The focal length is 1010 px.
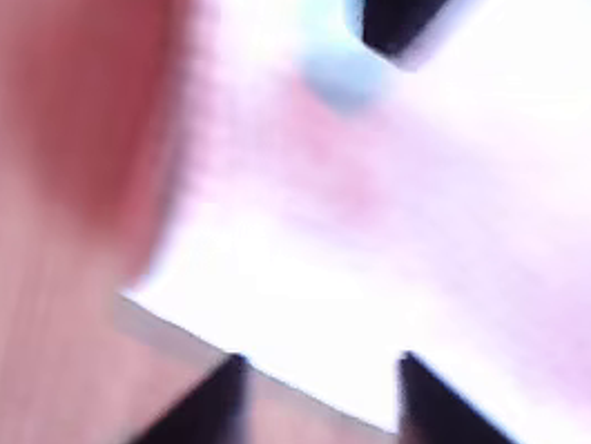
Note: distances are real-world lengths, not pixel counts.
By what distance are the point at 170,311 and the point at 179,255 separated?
0.01m

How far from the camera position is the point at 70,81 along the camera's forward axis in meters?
0.19

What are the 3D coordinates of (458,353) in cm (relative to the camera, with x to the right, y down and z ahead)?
(3.5, 2.8, 21.6)

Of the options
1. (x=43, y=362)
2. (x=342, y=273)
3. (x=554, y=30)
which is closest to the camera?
(x=43, y=362)

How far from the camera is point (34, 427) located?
178mm

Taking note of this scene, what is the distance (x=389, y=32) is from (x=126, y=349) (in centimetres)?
7.5

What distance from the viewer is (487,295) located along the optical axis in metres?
0.22

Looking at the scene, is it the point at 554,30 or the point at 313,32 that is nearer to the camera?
the point at 313,32

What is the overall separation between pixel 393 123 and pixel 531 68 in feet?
0.14

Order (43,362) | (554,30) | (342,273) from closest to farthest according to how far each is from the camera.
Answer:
(43,362) → (342,273) → (554,30)

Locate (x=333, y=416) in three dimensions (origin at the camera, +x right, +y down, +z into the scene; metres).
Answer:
(0.008, 0.040, 0.209)

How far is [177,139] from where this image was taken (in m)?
0.20

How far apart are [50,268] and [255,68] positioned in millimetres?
57

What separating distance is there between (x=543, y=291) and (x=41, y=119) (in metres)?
0.12

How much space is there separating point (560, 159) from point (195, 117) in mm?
91

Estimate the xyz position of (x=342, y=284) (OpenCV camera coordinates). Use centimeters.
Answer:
(1.0, 1.3, 20.5)

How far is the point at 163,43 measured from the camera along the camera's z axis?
0.20 meters

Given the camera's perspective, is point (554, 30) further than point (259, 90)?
Yes

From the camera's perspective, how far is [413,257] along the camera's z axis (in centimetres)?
21.4

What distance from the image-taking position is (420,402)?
0.373 ft

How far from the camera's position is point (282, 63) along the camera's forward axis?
0.673 ft

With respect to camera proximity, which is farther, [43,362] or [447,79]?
[447,79]

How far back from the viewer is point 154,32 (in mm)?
197
